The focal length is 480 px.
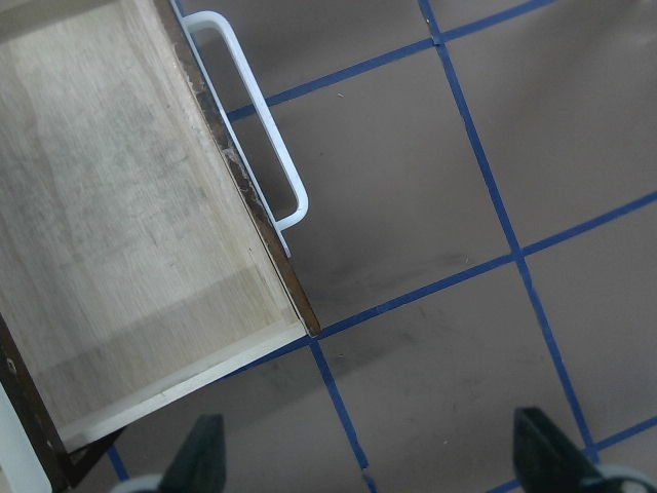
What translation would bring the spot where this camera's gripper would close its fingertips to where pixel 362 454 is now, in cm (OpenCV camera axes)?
(2.3, 16.3, 35.1)

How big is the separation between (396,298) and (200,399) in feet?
0.759

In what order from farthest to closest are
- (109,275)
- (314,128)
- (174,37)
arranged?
(314,128) → (109,275) → (174,37)

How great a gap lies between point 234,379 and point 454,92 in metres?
0.378

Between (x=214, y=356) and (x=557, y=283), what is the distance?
1.208 feet

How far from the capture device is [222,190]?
37.8 cm

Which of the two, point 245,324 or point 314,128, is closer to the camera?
point 245,324

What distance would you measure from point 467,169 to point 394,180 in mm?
78

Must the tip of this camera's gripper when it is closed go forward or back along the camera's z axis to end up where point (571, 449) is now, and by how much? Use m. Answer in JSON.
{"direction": "back", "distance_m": 0.042}

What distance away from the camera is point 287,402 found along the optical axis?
0.504 meters

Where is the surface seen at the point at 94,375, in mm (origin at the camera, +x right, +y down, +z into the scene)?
(-180, 98, 365)

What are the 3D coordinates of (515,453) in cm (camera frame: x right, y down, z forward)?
(5.6, 6.2, 14.5)

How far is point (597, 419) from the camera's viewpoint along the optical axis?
52.4 centimetres

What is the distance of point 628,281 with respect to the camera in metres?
0.518

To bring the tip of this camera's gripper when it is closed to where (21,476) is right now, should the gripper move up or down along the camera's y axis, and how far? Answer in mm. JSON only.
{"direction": "down", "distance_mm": 74}

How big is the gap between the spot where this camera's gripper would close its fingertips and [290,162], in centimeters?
22.7

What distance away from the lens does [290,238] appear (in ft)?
1.624

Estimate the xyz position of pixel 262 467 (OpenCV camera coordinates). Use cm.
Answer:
(-7.2, 23.3, 50.6)

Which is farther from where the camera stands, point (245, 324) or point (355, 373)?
point (355, 373)

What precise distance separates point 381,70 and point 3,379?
0.417 metres

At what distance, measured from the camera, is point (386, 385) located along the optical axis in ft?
1.669

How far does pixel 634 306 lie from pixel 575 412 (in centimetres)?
13.3

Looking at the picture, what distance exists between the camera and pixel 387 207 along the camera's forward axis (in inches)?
19.65

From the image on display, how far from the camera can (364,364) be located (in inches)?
19.93

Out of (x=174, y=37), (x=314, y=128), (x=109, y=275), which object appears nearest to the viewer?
(x=174, y=37)

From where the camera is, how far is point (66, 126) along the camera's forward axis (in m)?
0.359

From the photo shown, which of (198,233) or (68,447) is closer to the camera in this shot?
(68,447)
